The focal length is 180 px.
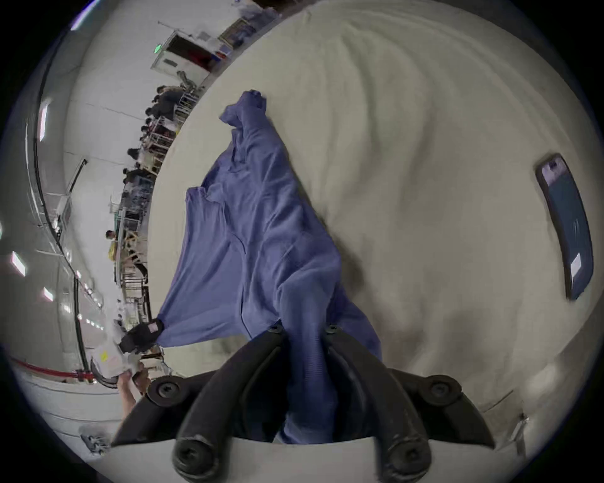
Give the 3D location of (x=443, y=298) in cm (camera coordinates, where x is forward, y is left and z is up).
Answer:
(13.0, -13.5, -5.4)

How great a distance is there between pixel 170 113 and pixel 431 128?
5.052 metres

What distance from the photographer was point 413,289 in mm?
148

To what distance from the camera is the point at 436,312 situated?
0.435 ft

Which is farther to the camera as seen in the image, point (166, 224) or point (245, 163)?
point (166, 224)

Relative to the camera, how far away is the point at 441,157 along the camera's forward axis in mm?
137

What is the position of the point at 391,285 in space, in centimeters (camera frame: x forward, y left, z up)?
(16.1, -8.9, -4.3)

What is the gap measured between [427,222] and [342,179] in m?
0.106

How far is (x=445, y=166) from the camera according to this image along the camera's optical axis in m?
0.135

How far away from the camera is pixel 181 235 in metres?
0.472

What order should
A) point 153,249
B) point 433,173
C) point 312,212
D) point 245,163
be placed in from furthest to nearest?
point 153,249 > point 245,163 > point 312,212 > point 433,173

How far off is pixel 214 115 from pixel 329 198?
1.949ft

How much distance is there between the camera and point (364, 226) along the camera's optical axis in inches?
7.16

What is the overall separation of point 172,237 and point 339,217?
0.605 meters

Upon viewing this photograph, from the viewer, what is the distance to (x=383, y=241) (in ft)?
0.555

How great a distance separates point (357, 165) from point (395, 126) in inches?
2.83

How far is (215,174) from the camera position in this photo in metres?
0.367

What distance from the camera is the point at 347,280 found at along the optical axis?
0.188 meters

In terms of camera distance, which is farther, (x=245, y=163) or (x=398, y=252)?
(x=245, y=163)

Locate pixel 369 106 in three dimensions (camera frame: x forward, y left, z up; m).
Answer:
(0.183, -0.090, 0.180)

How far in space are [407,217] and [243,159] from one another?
28.0 centimetres

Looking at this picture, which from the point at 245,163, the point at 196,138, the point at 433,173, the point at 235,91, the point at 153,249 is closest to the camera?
the point at 433,173

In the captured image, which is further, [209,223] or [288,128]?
[209,223]
